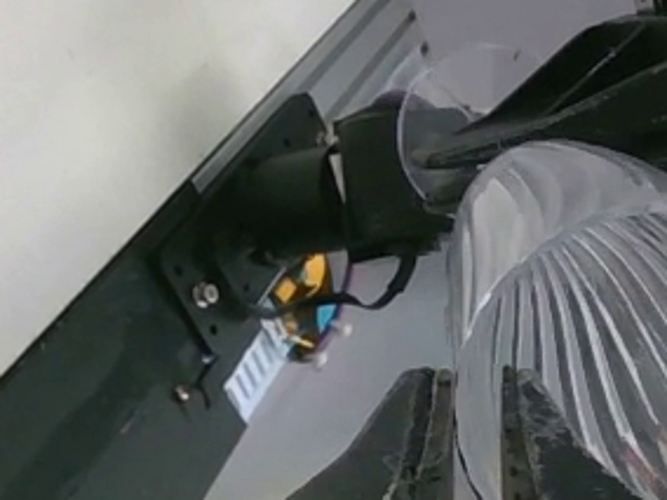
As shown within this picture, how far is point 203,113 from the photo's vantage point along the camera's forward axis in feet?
1.973

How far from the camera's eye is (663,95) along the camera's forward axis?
268 mm

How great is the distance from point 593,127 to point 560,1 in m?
0.564

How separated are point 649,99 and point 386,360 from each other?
49.2 cm

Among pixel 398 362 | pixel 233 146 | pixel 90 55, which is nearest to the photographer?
pixel 90 55

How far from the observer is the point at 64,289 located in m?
0.493

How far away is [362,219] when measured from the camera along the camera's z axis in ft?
1.818

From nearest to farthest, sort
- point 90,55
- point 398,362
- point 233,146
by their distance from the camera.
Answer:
point 90,55 < point 233,146 < point 398,362

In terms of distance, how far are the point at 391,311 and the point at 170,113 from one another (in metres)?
0.254

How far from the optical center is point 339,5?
754 mm

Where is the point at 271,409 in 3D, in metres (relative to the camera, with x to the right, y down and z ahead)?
(-0.035, 0.095, 0.616)

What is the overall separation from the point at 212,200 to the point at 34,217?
123 mm

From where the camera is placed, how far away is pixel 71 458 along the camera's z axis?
0.483 meters

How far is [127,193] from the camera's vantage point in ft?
1.767

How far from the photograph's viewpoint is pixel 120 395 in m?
0.514

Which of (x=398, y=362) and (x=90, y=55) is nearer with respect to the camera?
(x=90, y=55)

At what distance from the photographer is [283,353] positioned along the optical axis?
0.636 meters

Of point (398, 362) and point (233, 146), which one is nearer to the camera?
point (233, 146)

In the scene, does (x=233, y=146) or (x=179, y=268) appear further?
(x=233, y=146)

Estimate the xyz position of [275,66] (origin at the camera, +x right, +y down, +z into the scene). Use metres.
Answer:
(-0.035, -0.118, 0.673)

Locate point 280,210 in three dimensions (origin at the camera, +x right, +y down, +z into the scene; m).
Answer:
(-0.028, -0.022, 0.590)

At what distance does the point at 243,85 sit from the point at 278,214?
0.096 metres

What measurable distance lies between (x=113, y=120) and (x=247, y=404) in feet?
0.580
